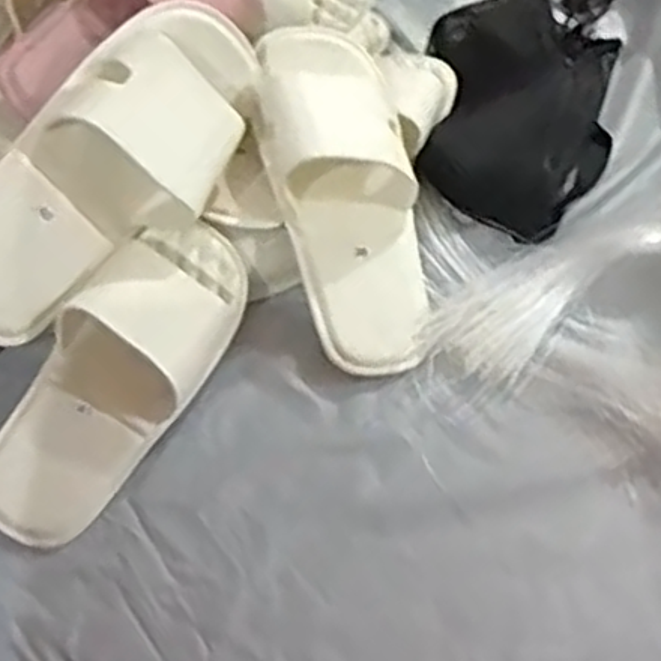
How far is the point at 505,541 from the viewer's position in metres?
0.62

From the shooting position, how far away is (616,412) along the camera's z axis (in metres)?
0.68

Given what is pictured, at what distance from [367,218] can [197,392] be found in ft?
0.61

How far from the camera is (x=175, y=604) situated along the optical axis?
62.1 cm

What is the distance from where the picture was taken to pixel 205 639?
0.61 m

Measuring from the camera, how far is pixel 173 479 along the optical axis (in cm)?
66.9

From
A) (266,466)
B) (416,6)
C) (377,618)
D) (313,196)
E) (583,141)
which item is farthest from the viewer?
(416,6)

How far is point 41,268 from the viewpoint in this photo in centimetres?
65.8

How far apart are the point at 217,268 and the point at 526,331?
23.4 centimetres

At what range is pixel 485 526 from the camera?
0.63 metres

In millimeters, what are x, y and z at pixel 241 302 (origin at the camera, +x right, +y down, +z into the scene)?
(-66, -20, 716)

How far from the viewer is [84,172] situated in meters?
0.67

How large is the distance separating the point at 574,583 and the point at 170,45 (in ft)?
1.47

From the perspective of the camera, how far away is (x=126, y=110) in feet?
2.18

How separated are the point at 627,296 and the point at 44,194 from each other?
16.91 inches

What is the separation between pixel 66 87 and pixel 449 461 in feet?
1.19

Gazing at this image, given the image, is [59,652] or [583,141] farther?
[583,141]

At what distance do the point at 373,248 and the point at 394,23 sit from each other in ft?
1.03

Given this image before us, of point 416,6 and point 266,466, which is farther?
point 416,6

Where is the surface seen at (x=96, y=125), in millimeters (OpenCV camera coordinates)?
(-158, -139, 661)

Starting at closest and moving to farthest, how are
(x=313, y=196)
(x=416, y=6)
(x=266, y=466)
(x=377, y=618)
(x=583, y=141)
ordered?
(x=377, y=618)
(x=266, y=466)
(x=313, y=196)
(x=583, y=141)
(x=416, y=6)

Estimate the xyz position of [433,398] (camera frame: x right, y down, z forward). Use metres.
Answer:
(0.074, 0.049, 0.695)
